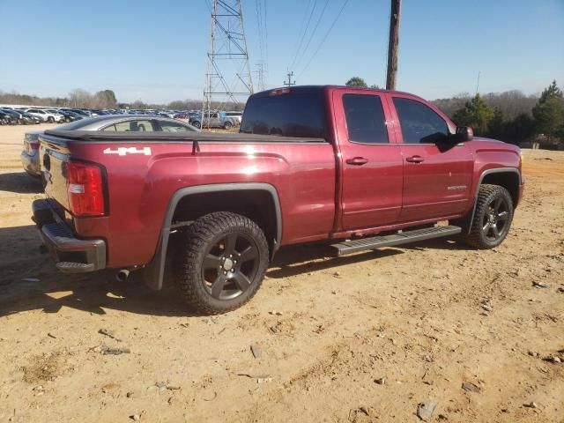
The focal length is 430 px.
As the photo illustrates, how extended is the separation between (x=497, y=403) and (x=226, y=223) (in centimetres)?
222

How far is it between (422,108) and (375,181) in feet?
4.26

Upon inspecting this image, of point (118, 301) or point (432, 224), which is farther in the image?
point (432, 224)

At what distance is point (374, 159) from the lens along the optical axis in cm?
425

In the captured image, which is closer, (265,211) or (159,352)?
(159,352)

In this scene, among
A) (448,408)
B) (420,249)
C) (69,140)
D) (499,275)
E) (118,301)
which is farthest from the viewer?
(420,249)

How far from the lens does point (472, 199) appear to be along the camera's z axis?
207 inches

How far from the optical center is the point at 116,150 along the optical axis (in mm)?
2898

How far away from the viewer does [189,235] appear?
11.0 ft

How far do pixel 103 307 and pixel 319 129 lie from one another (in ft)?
8.35

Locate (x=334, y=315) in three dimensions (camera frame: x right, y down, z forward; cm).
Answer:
(45, 89, 364)

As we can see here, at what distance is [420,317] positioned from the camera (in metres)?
3.64

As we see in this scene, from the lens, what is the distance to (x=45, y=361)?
2.83 metres

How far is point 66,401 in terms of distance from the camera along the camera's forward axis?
96.5 inches

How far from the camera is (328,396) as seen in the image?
2.57m

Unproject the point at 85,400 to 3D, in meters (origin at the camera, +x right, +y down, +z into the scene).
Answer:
(-1.14, 1.09, 2.47)

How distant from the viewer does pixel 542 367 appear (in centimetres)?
293

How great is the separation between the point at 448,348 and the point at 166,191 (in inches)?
92.6

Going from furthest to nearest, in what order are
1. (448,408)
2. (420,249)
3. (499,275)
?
(420,249)
(499,275)
(448,408)

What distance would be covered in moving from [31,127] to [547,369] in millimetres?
45768

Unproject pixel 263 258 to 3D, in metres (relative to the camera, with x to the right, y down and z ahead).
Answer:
(-0.16, 0.41, 3.72)

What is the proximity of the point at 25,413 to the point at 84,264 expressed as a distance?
0.96 m

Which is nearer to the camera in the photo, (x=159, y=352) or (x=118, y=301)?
(x=159, y=352)
